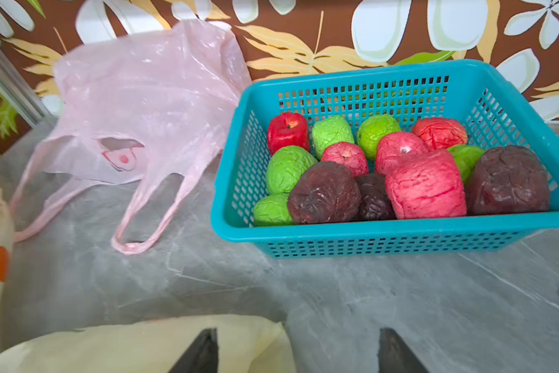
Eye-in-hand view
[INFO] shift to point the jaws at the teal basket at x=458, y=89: right: 23.5 cm; up: 0.9 cm
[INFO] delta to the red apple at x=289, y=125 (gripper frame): left: 1.1 cm; down: 3.6 cm; forward: 35.2 cm
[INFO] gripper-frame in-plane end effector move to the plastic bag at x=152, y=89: left: 21.9 cm; up: 0.6 cm
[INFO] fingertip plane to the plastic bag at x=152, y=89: 38.4 cm
